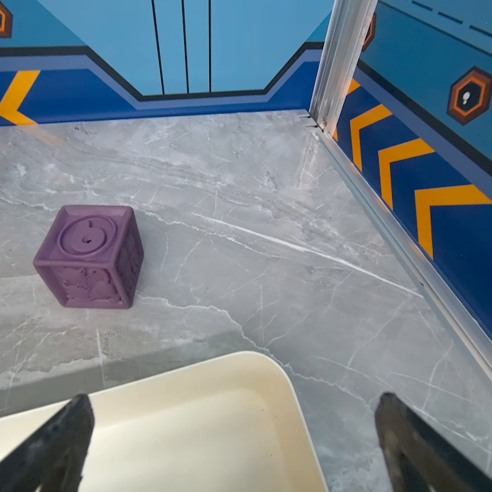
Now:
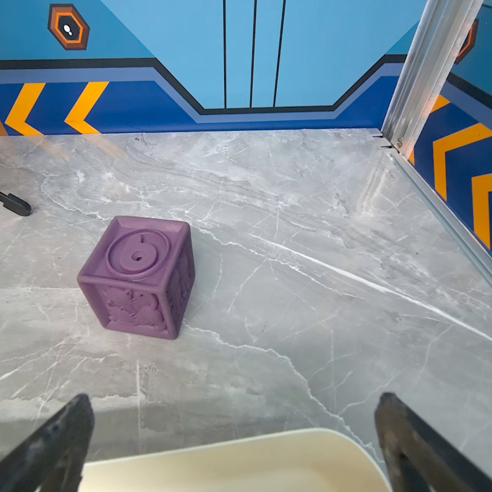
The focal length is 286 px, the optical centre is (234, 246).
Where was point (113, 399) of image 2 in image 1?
[78, 362]
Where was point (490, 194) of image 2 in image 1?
[391, 164]
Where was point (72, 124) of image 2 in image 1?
[5, 115]
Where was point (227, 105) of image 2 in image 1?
[165, 91]
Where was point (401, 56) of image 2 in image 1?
[319, 43]
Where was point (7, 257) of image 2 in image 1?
out of view
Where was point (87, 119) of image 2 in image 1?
[20, 109]
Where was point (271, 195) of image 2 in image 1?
[210, 177]
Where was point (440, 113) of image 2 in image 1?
[354, 95]
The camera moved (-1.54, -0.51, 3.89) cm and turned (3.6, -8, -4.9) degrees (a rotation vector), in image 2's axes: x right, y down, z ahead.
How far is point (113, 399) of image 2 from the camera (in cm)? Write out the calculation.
In image 1: (78, 362)
Lens distortion: small, but non-square pixels can throw off triangulation
Depth ≈ 17.5 cm
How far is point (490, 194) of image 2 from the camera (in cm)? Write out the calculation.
In image 1: (391, 164)
Lens distortion: small, but non-square pixels can throw off triangulation
Depth ≈ 31.9 cm
